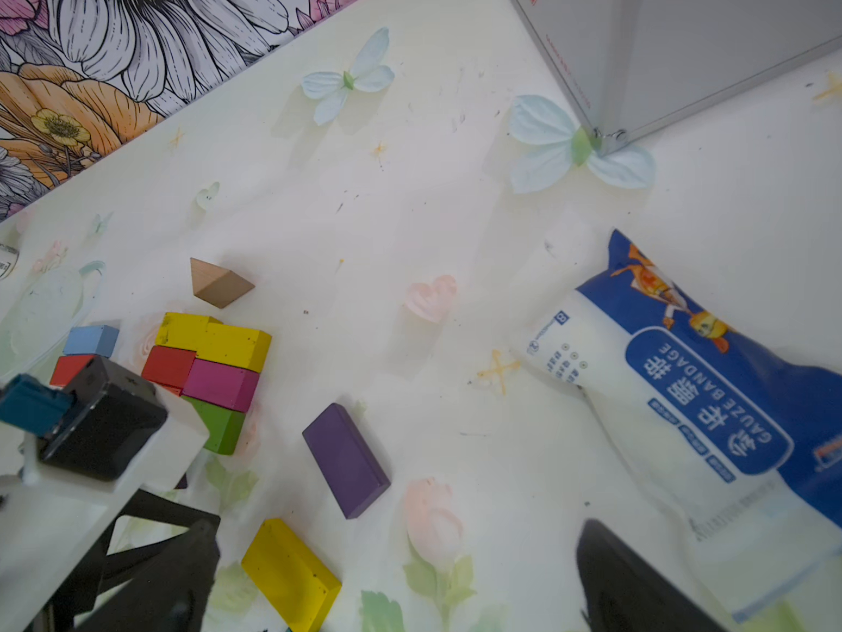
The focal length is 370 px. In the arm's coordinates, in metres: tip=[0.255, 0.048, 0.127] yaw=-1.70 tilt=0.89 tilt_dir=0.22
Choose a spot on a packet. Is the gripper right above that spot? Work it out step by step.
Packet: at (730, 416)
Spot straight below the gripper: (483, 505)
Gap right in the image ≈ 0.103 m
Gap up in the image ≈ 0.035 m
Image right, in the arm's axes = (cos(yaw), sin(yaw)) = (cos(-1.70), sin(-1.70)) = (-0.129, -0.992)
Image up, in the arm's axes = (-sin(yaw), cos(yaw)) = (0.992, -0.129)
Move = gap right × image right + gap up × image up = 0.103 × (-0.129, -0.992) + 0.035 × (0.992, -0.129) = (0.021, -0.107) m
Target = tip + move = (0.255, 0.048) + (0.021, -0.107) = (0.276, -0.059) m
Distance to move = √(0.021² + (-0.107)²) = 0.109 m
Lined up (within 0.02 m)? 0.109 ≥ 0.02, so no
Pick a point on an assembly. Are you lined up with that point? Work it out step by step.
Assembly: at (211, 370)
Spot straight below the gripper: (483, 505)
Gap right in the image ≈ -0.200 m
Gap up in the image ≈ 0.083 m
Image right, in the arm's axes = (cos(yaw), sin(yaw)) = (cos(-1.70), sin(-1.70)) = (-0.129, -0.992)
Image up, in the arm's axes = (-sin(yaw), cos(yaw)) = (0.992, -0.129)
Move = gap right × image right + gap up × image up = -0.200 × (-0.129, -0.992) + 0.083 × (0.992, -0.129) = (0.108, 0.188) m
Target = tip + move = (0.255, 0.048) + (0.108, 0.188) = (0.363, 0.236) m
Distance to move = √(0.108² + 0.188²) = 0.217 m
Lined up (within 0.02 m)? 0.217 ≥ 0.02, so no
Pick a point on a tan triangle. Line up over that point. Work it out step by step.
Tan triangle: at (218, 284)
Spot straight below the gripper: (483, 505)
Gap right in the image ≈ -0.203 m
Gap up in the image ≈ 0.150 m
Image right, in the arm's axes = (cos(yaw), sin(yaw)) = (cos(-1.70), sin(-1.70)) = (-0.129, -0.992)
Image up, in the arm's axes = (-sin(yaw), cos(yaw)) = (0.992, -0.129)
Move = gap right × image right + gap up × image up = -0.203 × (-0.129, -0.992) + 0.150 × (0.992, -0.129) = (0.175, 0.182) m
Target = tip + move = (0.255, 0.048) + (0.175, 0.182) = (0.430, 0.230) m
Distance to move = √(0.175² + 0.182²) = 0.252 m
Lined up already (within 0.02 m)? 0.252 ≥ 0.02, so no
